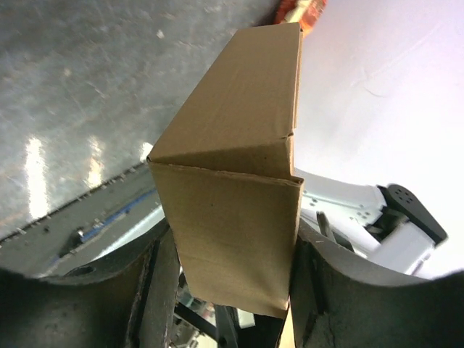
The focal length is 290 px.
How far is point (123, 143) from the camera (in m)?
0.292
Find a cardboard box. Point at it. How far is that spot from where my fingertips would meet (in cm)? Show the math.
Where the fingertips would meet: pixel (231, 211), depth ≈ 14.9 cm
Cardboard box: pixel (221, 159), depth ≈ 8.9 cm
Forward = object depth - fingertip depth = 8.9 - 14.9 = -6.0 cm
Right of the fingertips ≈ -0.2 cm
Down from the fingertips ≈ -2.4 cm
Distance = √(forward² + right² + down²) = √((-6.0)² + (-0.2)² + (-2.4)²) = 6.5 cm
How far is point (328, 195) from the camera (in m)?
0.493
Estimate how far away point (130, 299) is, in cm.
6.4
